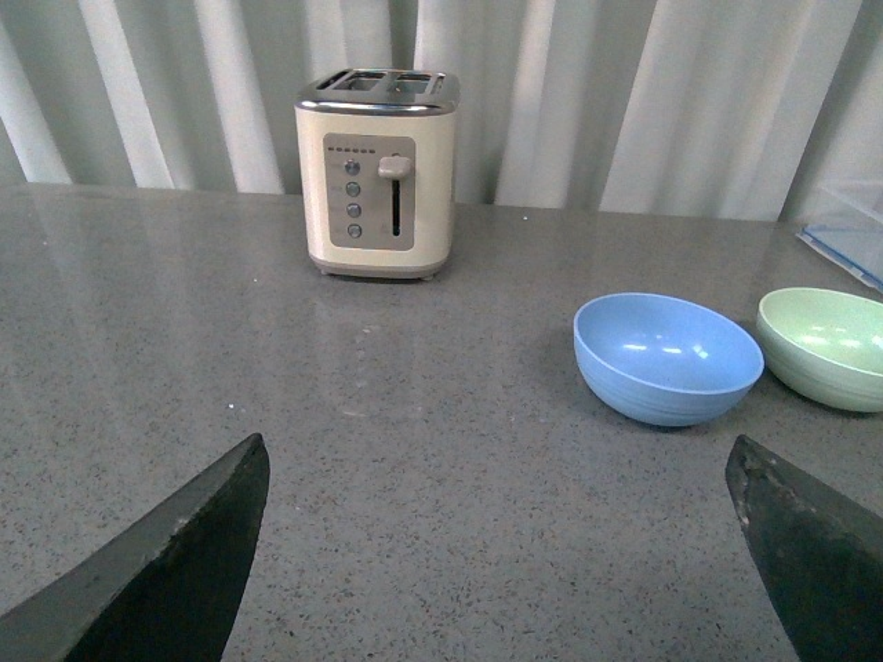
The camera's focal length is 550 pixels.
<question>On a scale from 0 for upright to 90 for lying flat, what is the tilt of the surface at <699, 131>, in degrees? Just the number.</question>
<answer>3</answer>
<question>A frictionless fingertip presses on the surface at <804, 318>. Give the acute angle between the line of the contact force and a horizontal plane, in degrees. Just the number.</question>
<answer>33</answer>
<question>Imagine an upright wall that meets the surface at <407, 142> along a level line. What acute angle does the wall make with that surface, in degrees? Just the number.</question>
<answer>1</answer>
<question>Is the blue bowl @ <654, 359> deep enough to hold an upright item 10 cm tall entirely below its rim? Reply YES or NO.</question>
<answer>NO</answer>
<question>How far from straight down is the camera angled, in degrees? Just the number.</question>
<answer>59</answer>
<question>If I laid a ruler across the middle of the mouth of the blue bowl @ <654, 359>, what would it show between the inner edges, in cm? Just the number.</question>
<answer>13</answer>
